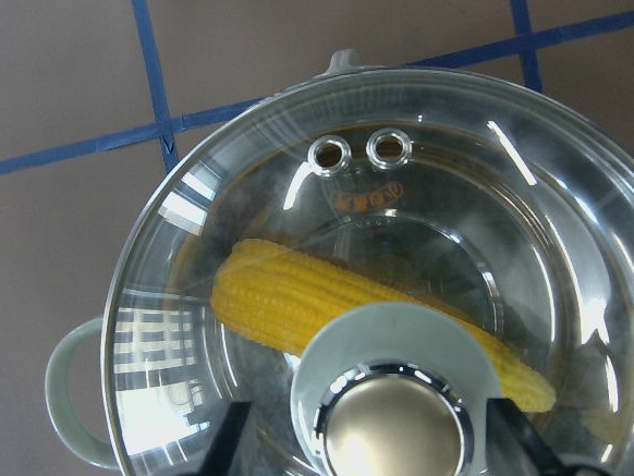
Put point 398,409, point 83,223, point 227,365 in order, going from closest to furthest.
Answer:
point 398,409 < point 227,365 < point 83,223

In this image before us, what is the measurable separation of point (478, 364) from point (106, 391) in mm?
155

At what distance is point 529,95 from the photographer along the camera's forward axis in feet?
0.625

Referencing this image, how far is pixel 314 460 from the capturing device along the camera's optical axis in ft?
0.485

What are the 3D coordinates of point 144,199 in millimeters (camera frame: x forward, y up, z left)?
(351, 26, 119)

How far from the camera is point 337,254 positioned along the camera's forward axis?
0.293m

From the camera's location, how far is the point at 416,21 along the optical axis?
0.319 metres

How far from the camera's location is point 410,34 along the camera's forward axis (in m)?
0.320

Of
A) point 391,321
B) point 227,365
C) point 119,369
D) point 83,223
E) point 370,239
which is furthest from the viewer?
point 83,223

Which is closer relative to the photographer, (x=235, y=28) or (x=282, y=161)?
(x=282, y=161)

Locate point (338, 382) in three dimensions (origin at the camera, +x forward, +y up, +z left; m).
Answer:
(0.145, -0.042, -0.006)

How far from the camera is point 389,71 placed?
19.5 centimetres

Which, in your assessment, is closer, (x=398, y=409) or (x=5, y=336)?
(x=398, y=409)

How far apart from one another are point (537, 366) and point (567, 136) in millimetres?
125

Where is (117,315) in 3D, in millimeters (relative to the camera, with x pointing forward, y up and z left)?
(214, -32, 84)

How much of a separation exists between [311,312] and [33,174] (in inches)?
9.57

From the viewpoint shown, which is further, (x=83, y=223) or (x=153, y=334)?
(x=83, y=223)

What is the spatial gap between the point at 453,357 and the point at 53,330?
31.4 cm

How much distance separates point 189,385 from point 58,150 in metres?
0.208

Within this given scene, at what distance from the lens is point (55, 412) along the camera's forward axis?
234 mm

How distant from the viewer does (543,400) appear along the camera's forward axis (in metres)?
0.249

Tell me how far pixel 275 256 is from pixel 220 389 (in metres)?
0.078

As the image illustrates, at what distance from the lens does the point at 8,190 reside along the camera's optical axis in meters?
0.364
